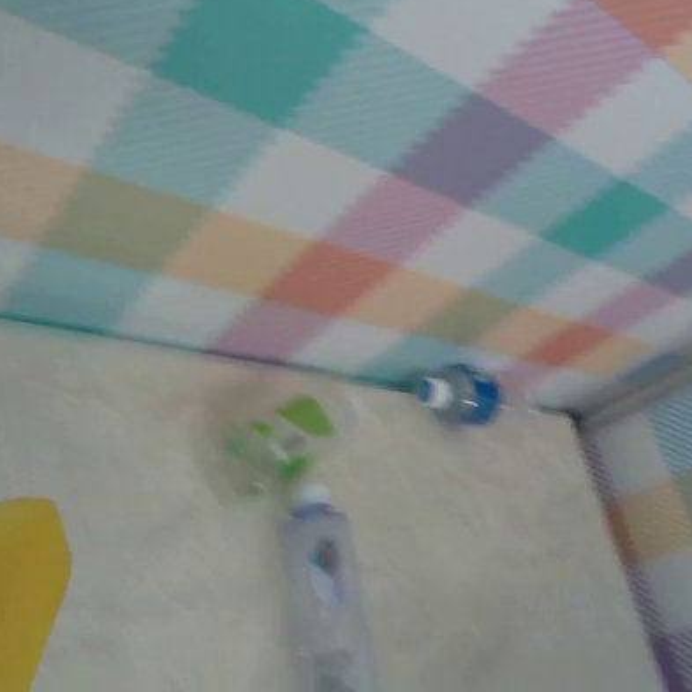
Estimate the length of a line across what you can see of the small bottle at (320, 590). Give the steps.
Real size ~ 5.9 cm
Edges: (289, 595), (359, 586)
Apparent size = sqrt((359 - 289)**2 + (595 - 586)**2) = 71 px
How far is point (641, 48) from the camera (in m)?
0.441
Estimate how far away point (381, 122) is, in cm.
44.7
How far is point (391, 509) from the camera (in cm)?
66.5
